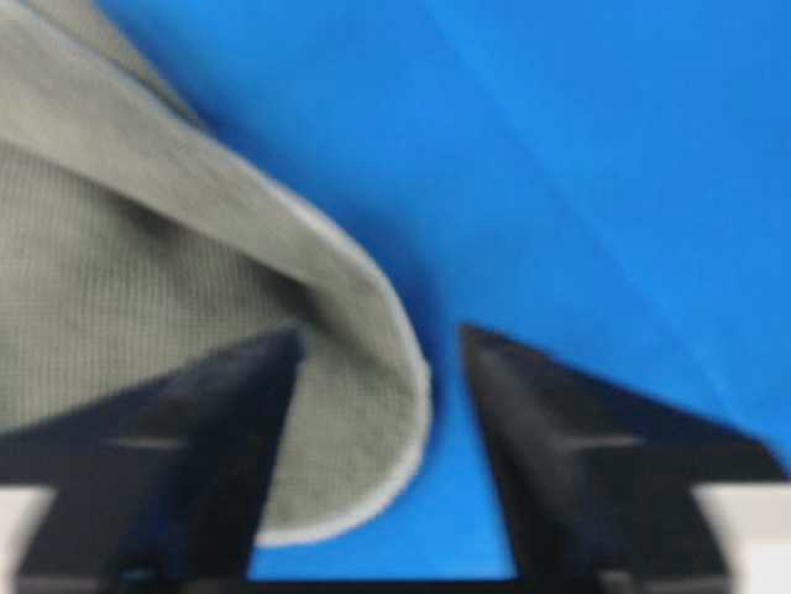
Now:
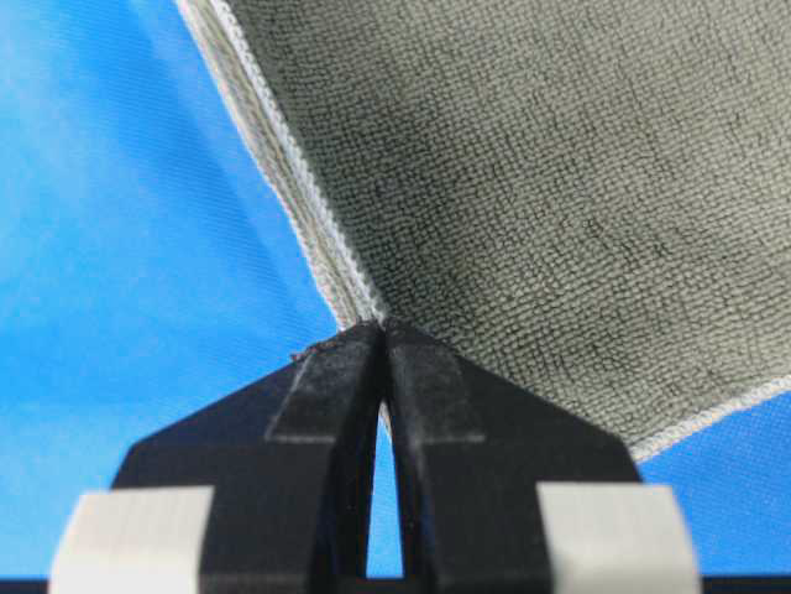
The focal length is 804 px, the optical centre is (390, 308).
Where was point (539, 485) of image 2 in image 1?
on the gripper
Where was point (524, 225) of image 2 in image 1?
out of view
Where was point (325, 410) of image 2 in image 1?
on the gripper
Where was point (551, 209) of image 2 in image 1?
out of view
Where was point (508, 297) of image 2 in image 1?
out of view
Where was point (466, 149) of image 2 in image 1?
out of view
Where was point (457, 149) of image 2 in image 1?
out of view
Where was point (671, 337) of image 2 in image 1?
out of view
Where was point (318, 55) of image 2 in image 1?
out of view
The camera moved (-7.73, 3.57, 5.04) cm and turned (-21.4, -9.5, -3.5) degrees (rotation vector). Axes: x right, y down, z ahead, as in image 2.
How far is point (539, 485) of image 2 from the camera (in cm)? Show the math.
Match in image 1: it moves with the camera, so can't triangulate
Depth by eye: about 7.9 cm
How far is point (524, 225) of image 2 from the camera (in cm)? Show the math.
Match in image 1: out of view, so can't triangulate
Depth by eye: about 19.8 cm
